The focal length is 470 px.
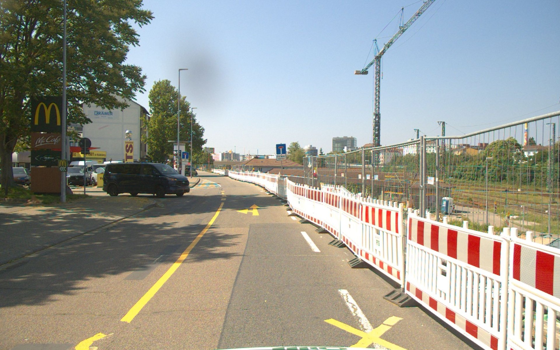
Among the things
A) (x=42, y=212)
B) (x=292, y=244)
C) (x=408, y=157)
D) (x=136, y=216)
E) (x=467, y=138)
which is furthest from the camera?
(x=136, y=216)

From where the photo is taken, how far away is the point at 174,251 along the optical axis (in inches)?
367

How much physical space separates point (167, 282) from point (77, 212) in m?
11.5

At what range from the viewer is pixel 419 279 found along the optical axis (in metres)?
5.36

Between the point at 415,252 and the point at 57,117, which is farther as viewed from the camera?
the point at 57,117

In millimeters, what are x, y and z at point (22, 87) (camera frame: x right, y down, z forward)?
(-11125, -3429, 19977)

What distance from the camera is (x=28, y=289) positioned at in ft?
21.3

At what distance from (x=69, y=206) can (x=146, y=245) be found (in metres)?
10.4

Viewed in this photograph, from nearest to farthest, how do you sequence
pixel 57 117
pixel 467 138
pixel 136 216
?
pixel 467 138, pixel 136 216, pixel 57 117

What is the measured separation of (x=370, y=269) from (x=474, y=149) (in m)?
3.14

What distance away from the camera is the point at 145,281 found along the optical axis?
6783mm

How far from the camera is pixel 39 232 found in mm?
11964

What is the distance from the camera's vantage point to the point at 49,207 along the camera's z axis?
60.4 ft

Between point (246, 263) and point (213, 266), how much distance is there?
56cm

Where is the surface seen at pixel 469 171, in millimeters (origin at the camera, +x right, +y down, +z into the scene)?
(2019, -12, 5146)

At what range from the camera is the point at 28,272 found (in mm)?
7583

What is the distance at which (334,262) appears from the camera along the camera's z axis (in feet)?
26.5

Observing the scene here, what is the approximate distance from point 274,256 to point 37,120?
1700 cm

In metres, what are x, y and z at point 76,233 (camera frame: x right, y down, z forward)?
(-5.37, 1.51, 12.14)

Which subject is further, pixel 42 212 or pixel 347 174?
pixel 42 212

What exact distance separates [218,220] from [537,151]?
1230 centimetres

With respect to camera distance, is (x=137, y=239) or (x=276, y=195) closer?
(x=137, y=239)

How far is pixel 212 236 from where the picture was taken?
37.6 ft
